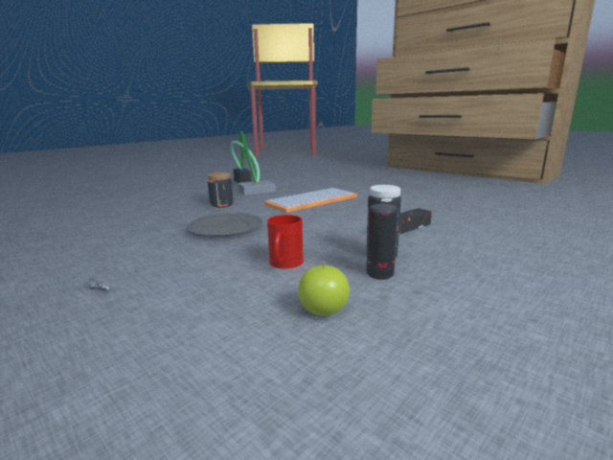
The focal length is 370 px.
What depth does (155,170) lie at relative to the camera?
1.964m

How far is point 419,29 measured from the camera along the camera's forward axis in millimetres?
1633

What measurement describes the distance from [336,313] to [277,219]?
0.887ft

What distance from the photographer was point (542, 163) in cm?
143.2

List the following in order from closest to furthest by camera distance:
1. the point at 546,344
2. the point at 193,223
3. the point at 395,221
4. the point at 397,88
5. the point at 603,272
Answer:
the point at 546,344, the point at 395,221, the point at 603,272, the point at 193,223, the point at 397,88

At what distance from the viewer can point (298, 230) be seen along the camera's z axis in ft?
2.380

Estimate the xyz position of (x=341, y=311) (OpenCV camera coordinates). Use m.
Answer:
(0.055, 0.129, 0.581)

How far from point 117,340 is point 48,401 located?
0.374 feet

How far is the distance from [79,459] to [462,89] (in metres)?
1.553

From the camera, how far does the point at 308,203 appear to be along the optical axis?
117.3 cm

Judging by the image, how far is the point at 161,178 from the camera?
1.718m

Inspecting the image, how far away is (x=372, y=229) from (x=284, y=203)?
21.51 inches

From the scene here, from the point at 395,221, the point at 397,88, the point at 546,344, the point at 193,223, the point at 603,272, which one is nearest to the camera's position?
the point at 546,344

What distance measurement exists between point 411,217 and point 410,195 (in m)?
0.413

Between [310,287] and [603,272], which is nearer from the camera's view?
[310,287]

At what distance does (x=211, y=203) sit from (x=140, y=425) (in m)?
0.881

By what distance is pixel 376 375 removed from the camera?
44.3cm

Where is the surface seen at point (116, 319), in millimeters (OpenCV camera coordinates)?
(-295, 139, 572)

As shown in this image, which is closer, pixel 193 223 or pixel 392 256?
pixel 392 256

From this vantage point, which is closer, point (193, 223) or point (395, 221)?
point (395, 221)

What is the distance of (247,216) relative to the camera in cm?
105.6

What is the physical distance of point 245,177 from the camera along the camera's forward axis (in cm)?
154.1

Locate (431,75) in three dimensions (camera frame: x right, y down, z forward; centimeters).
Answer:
(50.7, -62.8, 149.5)
